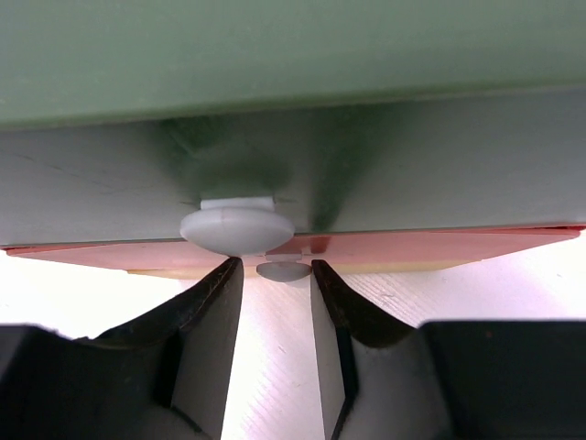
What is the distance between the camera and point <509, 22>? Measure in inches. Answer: Around 1.6 in
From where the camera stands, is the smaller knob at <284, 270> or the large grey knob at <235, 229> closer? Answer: The large grey knob
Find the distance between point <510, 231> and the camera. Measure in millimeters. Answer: Around 105 mm
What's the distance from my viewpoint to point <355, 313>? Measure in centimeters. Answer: Around 8.8 cm
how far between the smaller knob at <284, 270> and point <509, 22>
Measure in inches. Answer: Around 5.1 in
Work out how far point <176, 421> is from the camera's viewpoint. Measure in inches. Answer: Around 2.7 in
